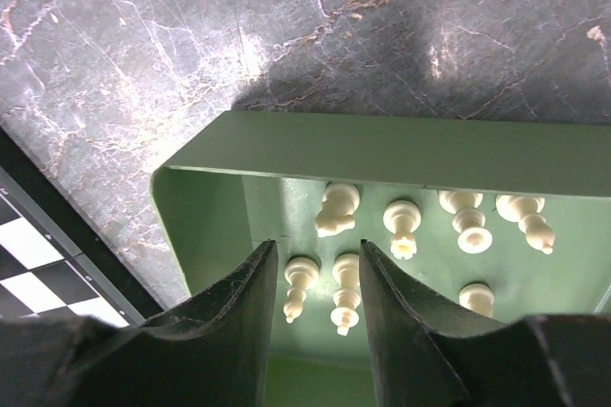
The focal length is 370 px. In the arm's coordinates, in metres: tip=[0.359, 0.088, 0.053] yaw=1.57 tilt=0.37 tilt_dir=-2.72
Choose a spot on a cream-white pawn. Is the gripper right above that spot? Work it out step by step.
Cream-white pawn: pixel (302, 269)
Where the gripper would land: (321, 235)
Error right in the picture ≈ -0.015 m
Error up in the picture ≈ -0.043 m
Picture right, in the arm's axes = (cos(yaw), sin(yaw)) = (cos(1.57), sin(1.57)) = (0.001, 1.000)
Picture up, in the arm's axes = (-sin(yaw), cos(yaw)) = (-1.000, 0.001)
Move = error right * picture right + error up * picture up = -0.015 * (0.001, 1.000) + (-0.043) * (-1.000, 0.001) = (0.043, -0.015) m
Target = tip + move = (0.359, 0.088) + (0.043, -0.015) = (0.402, 0.073) m
Length of the move = sqrt(0.043^2 + (-0.015)^2) = 0.046 m
Lined up (within 0.02 m)? 0.046 >= 0.02, so no
